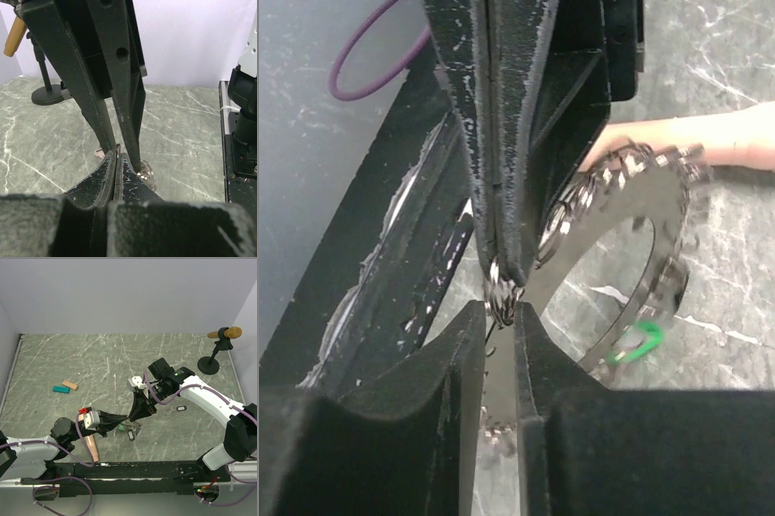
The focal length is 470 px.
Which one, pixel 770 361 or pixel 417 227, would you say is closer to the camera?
pixel 770 361

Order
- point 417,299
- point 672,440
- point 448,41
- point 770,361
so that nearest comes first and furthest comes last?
1. point 672,440
2. point 448,41
3. point 770,361
4. point 417,299

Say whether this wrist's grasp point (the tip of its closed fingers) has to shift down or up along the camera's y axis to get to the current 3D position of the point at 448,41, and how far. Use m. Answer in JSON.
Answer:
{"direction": "up", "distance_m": 0.075}

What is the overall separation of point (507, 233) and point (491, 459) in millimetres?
230

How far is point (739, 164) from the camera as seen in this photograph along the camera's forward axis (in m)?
0.319

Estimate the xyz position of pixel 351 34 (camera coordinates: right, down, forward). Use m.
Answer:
(-0.165, -0.223, 0.460)

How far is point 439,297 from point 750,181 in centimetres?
24.2

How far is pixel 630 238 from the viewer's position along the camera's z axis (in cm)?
33.8

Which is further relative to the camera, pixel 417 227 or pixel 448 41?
pixel 417 227

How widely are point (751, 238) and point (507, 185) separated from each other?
25.5cm

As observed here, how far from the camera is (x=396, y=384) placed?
0.081 m

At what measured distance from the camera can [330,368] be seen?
34.9cm

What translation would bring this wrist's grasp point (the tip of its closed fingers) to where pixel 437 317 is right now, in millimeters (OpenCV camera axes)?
(-54, 27, 199)

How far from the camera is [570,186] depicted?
160 millimetres

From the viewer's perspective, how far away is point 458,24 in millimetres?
121

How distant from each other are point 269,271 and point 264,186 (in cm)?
8.5

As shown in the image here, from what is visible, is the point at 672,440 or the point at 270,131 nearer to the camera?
the point at 672,440

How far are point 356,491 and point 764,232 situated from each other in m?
0.333

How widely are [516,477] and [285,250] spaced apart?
0.856 feet

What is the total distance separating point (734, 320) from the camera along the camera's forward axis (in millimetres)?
305

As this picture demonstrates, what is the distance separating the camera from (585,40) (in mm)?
149

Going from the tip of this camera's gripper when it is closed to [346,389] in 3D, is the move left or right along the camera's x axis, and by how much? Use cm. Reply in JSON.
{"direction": "left", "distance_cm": 11.9}

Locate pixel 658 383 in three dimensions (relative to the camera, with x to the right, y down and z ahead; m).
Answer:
(0.091, 0.081, 0.302)

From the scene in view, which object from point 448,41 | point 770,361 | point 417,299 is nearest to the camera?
point 448,41

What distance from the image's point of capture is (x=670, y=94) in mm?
369

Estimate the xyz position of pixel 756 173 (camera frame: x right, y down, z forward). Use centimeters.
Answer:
(17.2, -6.1, 33.4)

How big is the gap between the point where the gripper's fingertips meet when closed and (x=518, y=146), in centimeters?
5.5
